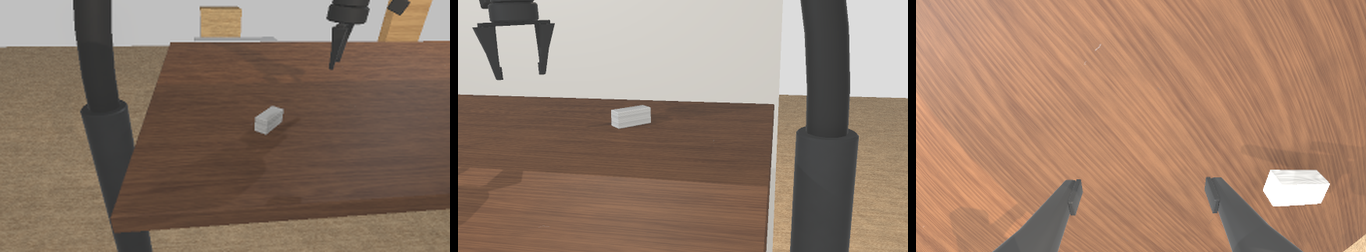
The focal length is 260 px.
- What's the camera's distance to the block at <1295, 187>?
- 21.6 centimetres.
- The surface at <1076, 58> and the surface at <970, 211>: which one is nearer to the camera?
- The surface at <1076, 58>.
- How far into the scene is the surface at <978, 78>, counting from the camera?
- 20.1 centimetres.
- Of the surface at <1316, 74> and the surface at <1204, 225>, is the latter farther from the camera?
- Yes.
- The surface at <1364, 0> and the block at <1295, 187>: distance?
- 20.3 centimetres.
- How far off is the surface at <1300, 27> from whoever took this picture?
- 18.7 centimetres.
